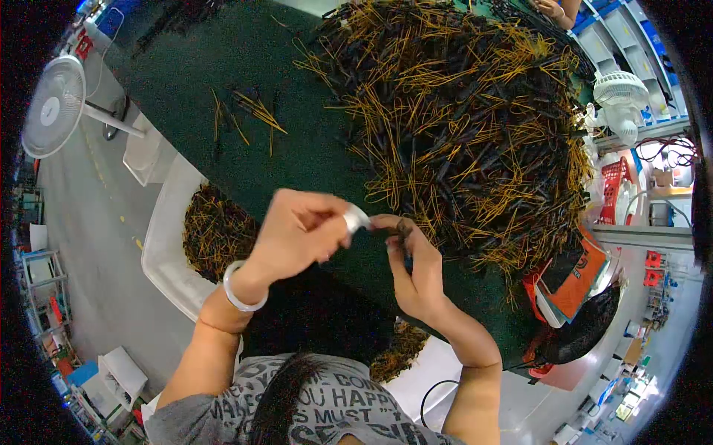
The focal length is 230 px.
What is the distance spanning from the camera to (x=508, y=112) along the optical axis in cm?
22.8

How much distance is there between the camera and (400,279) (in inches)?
9.46

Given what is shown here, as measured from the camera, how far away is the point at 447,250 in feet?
1.169

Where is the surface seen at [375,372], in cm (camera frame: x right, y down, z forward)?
(7.2, 89.6, 107.3)

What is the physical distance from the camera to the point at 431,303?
0.785 feet

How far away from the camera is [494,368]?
26.2cm

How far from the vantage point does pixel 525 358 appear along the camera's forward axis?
351 millimetres

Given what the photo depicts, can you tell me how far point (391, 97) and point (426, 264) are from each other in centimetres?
24.9

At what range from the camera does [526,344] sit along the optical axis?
0.354 metres

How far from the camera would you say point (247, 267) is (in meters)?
0.210

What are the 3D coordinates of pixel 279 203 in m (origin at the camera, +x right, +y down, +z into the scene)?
(-0.076, -0.012, 0.199)

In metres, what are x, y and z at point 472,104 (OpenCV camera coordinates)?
(0.142, -0.145, 0.244)

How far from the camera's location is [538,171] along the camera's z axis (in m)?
0.240
